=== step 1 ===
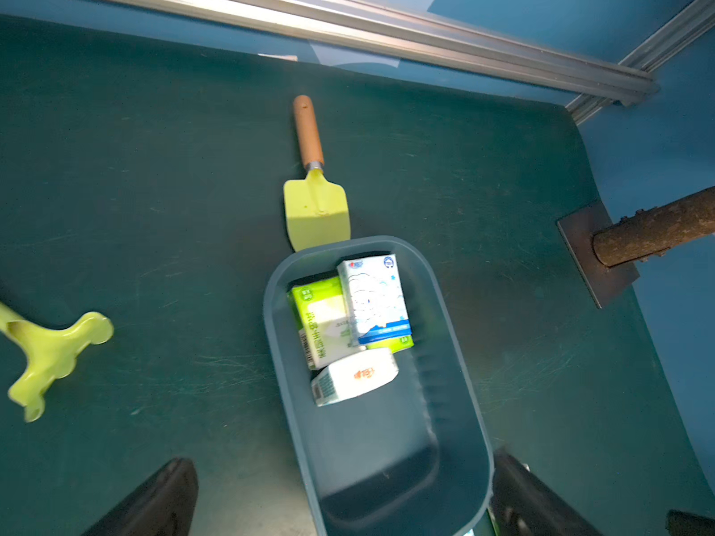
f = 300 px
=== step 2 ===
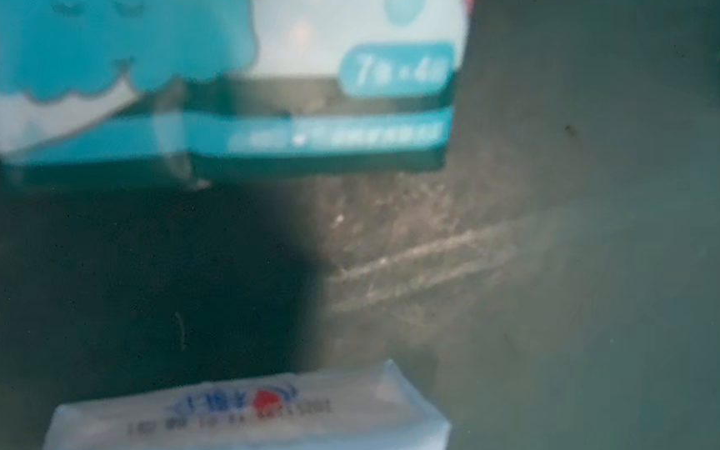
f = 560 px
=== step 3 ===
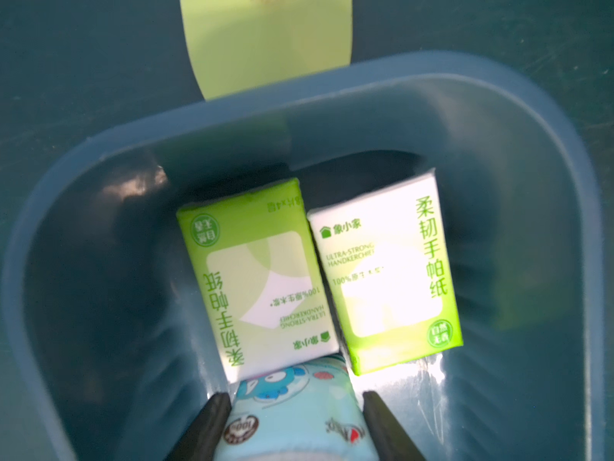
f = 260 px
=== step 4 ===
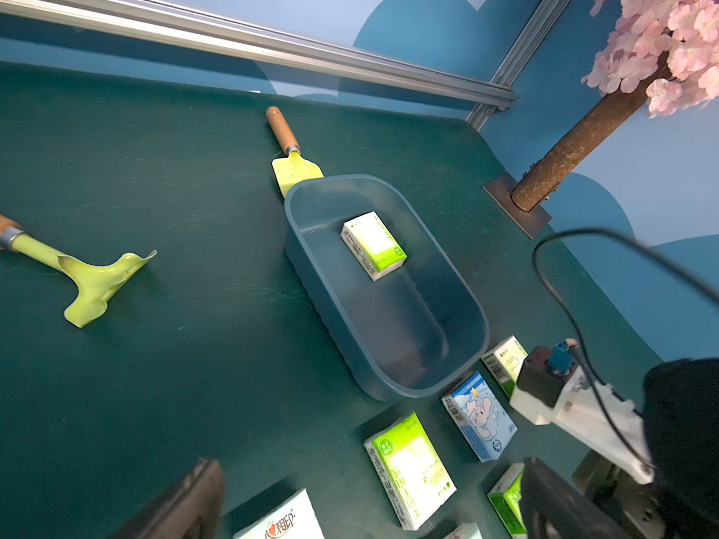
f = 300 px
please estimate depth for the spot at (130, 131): around 355 millimeters
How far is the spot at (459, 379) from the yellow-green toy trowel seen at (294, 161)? around 328 millimeters
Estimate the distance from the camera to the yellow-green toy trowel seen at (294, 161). around 406 millimeters
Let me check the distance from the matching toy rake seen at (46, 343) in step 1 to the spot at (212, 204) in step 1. around 159 millimeters
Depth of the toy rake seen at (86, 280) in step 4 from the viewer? around 246 millimeters
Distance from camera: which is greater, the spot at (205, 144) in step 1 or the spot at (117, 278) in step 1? the spot at (205, 144) in step 1
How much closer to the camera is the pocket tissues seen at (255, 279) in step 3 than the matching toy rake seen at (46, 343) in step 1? 99 millimeters
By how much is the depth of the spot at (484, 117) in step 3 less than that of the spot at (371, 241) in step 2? 22 millimeters
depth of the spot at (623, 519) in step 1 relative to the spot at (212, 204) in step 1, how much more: around 94 millimeters
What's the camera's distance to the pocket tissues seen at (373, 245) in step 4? around 359 millimeters
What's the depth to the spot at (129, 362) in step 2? around 95 millimeters
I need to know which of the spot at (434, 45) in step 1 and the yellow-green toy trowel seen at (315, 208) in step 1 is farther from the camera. the spot at (434, 45) in step 1
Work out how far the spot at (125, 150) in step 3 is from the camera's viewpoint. around 65 millimeters
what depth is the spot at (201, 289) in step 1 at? around 261 millimeters
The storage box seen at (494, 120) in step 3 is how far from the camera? around 76 millimeters
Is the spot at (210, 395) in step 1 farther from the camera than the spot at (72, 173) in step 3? yes
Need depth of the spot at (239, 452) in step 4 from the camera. around 231 millimeters
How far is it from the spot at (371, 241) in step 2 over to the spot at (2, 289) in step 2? around 62 millimeters
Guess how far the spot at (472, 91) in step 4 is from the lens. around 639 millimeters
